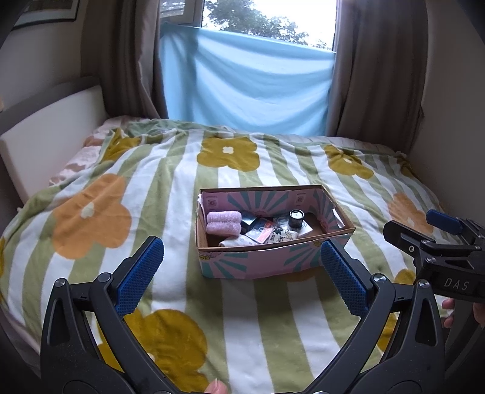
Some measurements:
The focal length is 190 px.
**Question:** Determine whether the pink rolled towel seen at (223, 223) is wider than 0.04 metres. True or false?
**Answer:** true

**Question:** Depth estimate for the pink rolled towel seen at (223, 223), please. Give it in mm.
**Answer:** 393 millimetres

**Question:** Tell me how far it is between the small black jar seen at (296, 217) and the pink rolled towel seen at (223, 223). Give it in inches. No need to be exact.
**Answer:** 7 inches

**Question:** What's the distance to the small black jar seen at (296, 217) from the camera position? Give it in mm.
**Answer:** 420 millimetres

